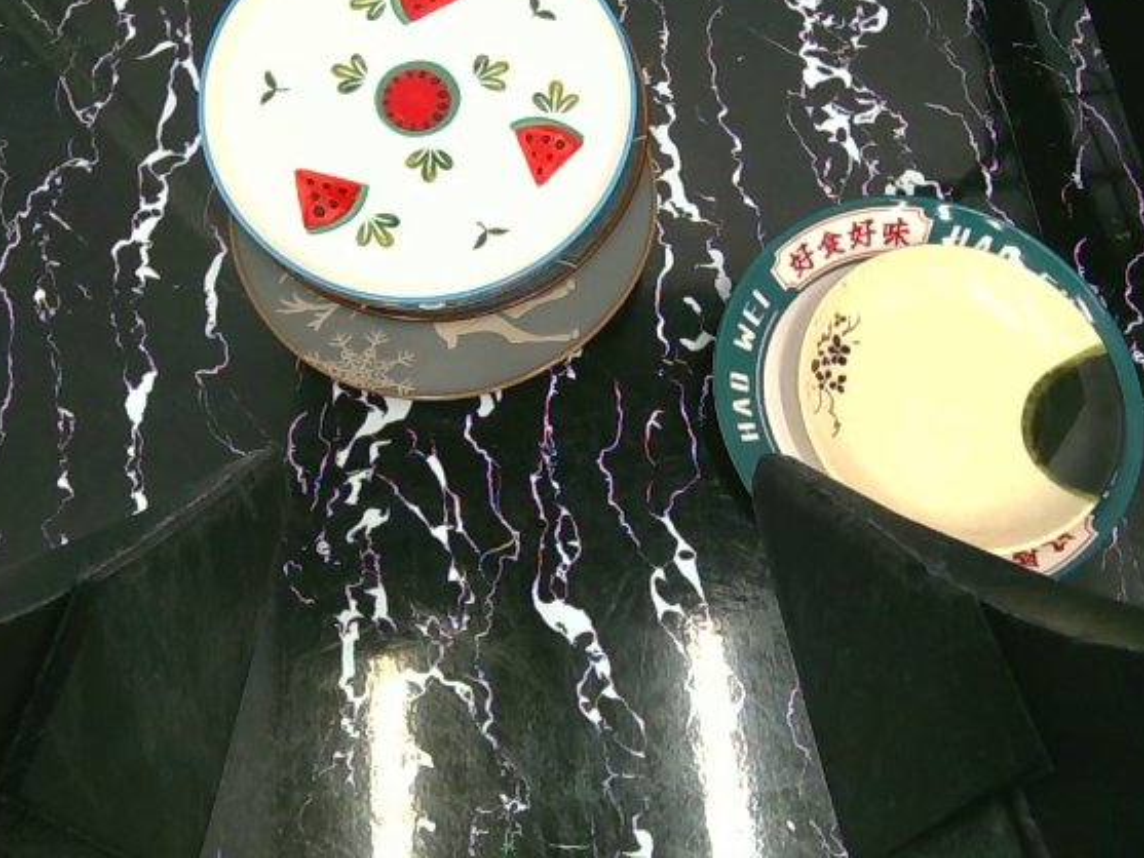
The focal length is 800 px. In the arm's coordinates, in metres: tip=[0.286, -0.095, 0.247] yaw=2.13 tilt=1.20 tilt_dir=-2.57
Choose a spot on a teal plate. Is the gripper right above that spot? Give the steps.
Teal plate: pixel (783, 288)
Going straight down, the gripper lands at: (537, 579)
Gap right in the image ≈ 0.121 m
Gap up in the image ≈ 0.140 m
Image right, in the arm's axes = (cos(yaw), sin(yaw)) = (cos(2.13), sin(2.13)) = (-0.531, 0.848)
Image up, in the arm's axes = (-sin(yaw), cos(yaw)) = (-0.848, -0.531)
Move = gap right × image right + gap up × image up = 0.121 × (-0.531, 0.848) + 0.140 × (-0.848, -0.531) = (-0.183, 0.028) m
Goal = tip + move = (0.286, -0.095) + (-0.183, 0.028) = (0.103, -0.067) m
Distance to move = √((-0.183)² + 0.028²) = 0.185 m
Lined up (within 0.02 m)? 0.185 ≥ 0.02, so no
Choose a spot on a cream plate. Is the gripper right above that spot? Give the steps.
Cream plate: pixel (422, 89)
Going straight down, the gripper lands at: (537, 579)
Gap right in the image ≈ -0.059 m
Gap up in the image ≈ 0.228 m
Image right, in the arm's axes = (cos(yaw), sin(yaw)) = (cos(2.13), sin(2.13)) = (-0.531, 0.848)
Image up, in the arm's axes = (-sin(yaw), cos(yaw)) = (-0.848, -0.531)
Move = gap right × image right + gap up × image up = -0.059 × (-0.531, 0.848) + 0.228 × (-0.848, -0.531) = (-0.162, -0.171) m
Goal = tip + move = (0.286, -0.095) + (-0.162, -0.171) = (0.124, -0.266) m
Distance to move = √((-0.162)² + (-0.171)²) = 0.236 m
Lined up (within 0.02 m)? 0.236 ≥ 0.02, so no
